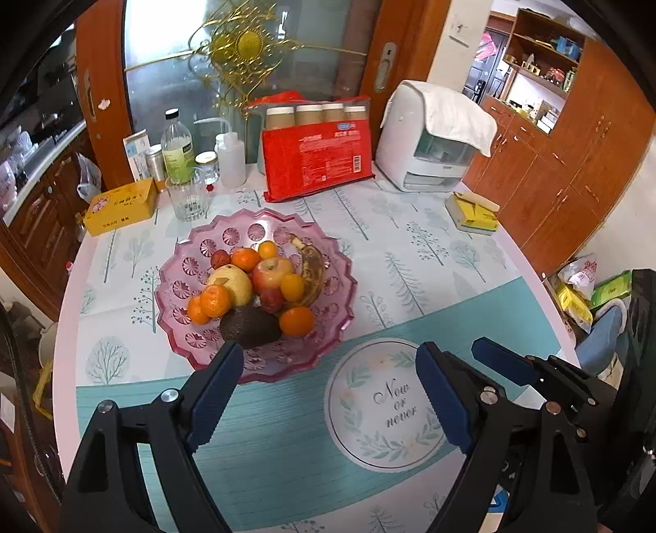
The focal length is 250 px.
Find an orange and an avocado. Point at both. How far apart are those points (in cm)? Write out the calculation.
Orange: pixel (297, 321), depth ≈ 30.6 cm
Avocado: pixel (249, 326), depth ≈ 29.0 cm
Offset across the image ≈ 5.7 cm
Depth offset = 30.6 - 29.0 = 1.6 cm
Total distance = sqrt(offset across the image^2 + depth offset^2) = sqrt(5.7^2 + 1.6^2) = 5.9 cm
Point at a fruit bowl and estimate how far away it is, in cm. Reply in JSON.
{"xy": [185, 272], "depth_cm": 33.5}
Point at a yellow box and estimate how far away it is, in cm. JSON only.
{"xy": [128, 204], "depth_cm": 39.6}
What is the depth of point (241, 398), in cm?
29.1
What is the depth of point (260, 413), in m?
0.284
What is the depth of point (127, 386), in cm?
25.6
